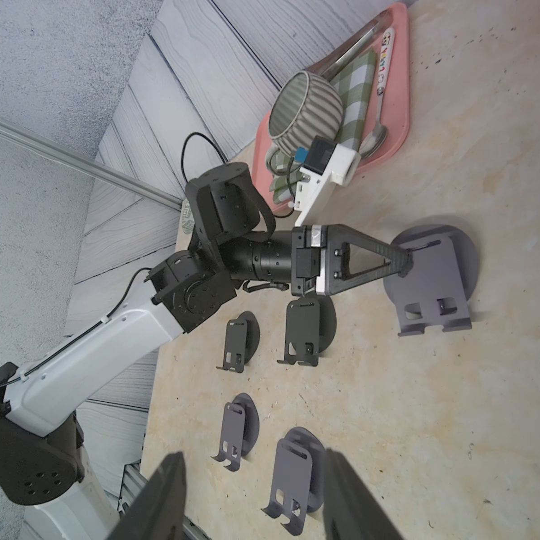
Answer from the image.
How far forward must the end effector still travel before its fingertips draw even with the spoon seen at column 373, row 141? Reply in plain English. It's 355 millimetres.
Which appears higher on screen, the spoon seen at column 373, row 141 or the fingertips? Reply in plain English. In the picture, the spoon seen at column 373, row 141 appears higher than the fingertips.
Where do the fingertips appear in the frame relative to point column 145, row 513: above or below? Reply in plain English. The fingertips appear above point column 145, row 513 in the frame.
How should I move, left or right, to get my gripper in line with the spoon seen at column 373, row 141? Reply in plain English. Going by the photo, right.
